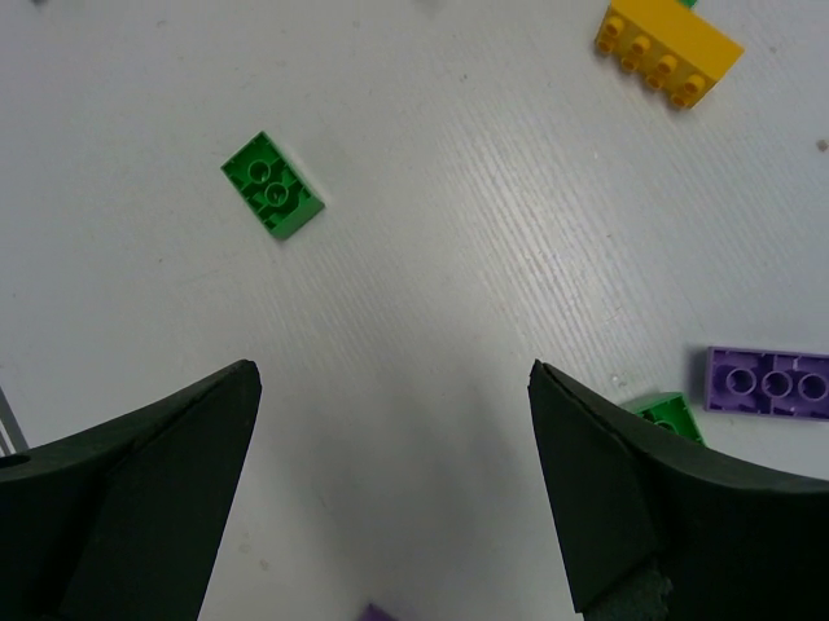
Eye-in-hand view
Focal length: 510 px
If I poke the yellow lego at pixel column 661, row 39 on its right side, will it slide toward the centre of the photo?
Answer:
yes
If the yellow lego at pixel column 661, row 39 and the green brick at pixel column 283, row 203 got mixed up and traded places, where would the green brick at pixel column 283, row 203 sit relative to the yellow lego at pixel column 661, row 39 afterward, right or left?
Answer:
right
To get the purple brick at pixel column 749, row 381 more centred, should the arm rotate the camera a bit left?
Answer:
no
